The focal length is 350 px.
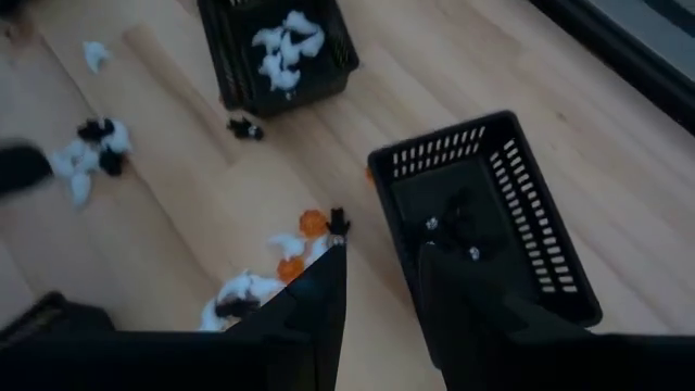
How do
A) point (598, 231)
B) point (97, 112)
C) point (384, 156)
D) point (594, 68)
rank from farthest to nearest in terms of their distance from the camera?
point (97, 112), point (594, 68), point (598, 231), point (384, 156)

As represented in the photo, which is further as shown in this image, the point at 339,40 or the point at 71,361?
the point at 339,40

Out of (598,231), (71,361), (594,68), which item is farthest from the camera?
(594,68)

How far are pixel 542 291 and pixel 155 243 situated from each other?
0.327 m

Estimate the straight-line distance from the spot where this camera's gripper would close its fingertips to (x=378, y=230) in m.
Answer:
0.195

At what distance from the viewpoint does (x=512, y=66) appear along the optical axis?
0.325 metres

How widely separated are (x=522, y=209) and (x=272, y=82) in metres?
0.247

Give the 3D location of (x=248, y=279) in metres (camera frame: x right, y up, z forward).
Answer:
(-0.083, -0.069, 0.294)

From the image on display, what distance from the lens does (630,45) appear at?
0.304 m

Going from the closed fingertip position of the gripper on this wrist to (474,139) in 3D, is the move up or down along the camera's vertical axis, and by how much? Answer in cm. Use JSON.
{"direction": "up", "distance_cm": 6.4}

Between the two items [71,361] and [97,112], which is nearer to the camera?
[71,361]

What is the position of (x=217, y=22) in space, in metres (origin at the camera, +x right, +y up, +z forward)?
(-0.120, 0.160, 0.326)

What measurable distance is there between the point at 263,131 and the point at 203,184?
0.073 metres

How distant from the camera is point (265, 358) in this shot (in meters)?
0.037

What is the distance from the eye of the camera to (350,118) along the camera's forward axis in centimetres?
32.8

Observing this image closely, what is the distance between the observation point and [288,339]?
50 millimetres

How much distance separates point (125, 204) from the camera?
0.329m

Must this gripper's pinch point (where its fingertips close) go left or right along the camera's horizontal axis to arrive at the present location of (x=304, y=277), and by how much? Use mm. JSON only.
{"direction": "left", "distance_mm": 21}

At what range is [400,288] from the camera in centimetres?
29.0

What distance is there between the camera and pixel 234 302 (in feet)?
0.953

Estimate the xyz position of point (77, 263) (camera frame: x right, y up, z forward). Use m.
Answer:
(-0.245, -0.061, 0.320)

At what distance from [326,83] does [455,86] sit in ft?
0.393

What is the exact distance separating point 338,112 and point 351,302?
169mm

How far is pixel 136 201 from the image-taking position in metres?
0.328

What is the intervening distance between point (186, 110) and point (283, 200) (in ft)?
0.448

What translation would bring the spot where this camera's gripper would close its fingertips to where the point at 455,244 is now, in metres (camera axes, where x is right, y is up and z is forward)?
(0.076, -0.021, 0.178)
